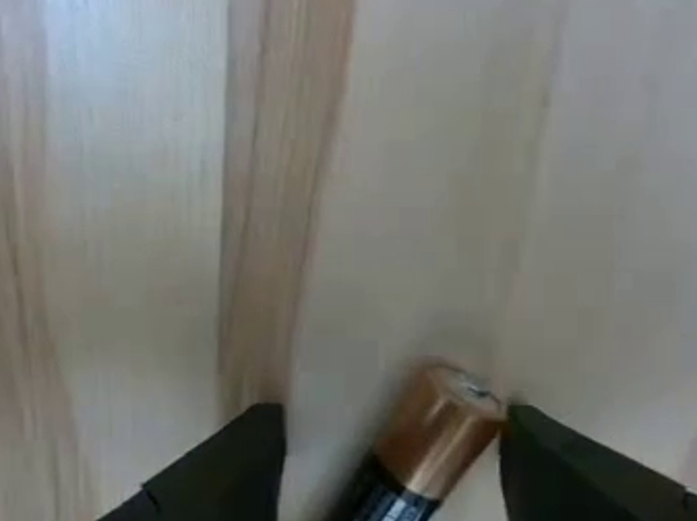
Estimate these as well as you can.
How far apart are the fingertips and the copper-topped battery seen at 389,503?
1.1 cm in a straight line.
